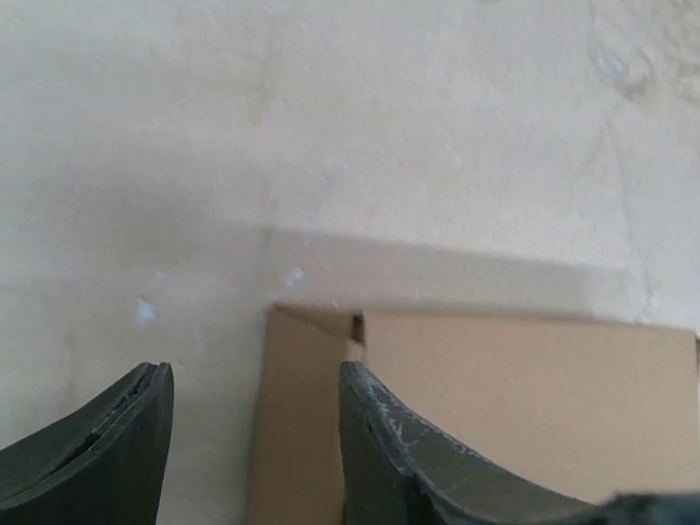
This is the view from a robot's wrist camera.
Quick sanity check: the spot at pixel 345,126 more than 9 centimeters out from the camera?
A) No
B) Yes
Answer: B) Yes
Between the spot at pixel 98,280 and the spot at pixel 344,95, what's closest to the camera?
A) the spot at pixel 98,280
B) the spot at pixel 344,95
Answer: A) the spot at pixel 98,280
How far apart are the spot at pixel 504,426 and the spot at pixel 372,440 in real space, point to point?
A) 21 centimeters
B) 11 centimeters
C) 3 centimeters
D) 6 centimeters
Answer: B) 11 centimeters
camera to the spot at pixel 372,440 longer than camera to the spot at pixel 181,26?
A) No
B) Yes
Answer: A) No
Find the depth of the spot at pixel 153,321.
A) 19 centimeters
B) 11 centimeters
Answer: A) 19 centimeters
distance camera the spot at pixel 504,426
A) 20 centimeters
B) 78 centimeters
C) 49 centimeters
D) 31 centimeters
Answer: A) 20 centimeters
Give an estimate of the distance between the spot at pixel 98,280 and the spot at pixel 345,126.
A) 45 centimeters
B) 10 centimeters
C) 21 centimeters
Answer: B) 10 centimeters
